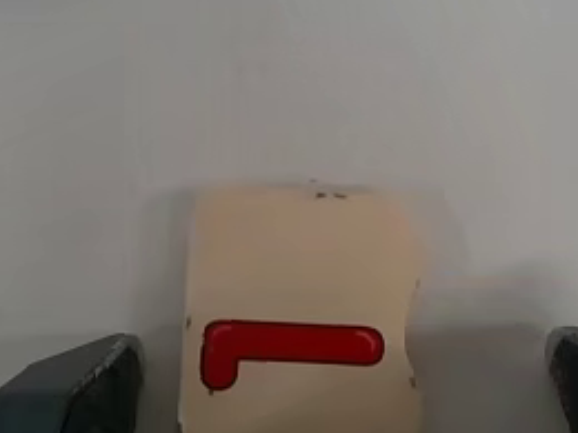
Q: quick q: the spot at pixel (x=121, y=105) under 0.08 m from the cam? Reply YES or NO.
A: NO
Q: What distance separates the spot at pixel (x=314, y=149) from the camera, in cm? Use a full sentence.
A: Along the camera's viewing axis, the spot at pixel (x=314, y=149) is 11.2 cm out.
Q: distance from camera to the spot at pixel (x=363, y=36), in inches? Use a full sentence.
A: The depth of the spot at pixel (x=363, y=36) is 4.7 in.
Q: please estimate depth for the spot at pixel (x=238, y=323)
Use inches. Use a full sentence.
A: The spot at pixel (x=238, y=323) has a depth from the camera of 4.0 in.
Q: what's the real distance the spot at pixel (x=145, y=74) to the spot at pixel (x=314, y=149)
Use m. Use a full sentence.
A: distance from the spot at pixel (x=145, y=74) to the spot at pixel (x=314, y=149) is roughly 0.024 m
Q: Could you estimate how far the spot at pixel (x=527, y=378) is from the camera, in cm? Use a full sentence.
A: Relative to the camera, the spot at pixel (x=527, y=378) sits at a depth of 10.2 cm.
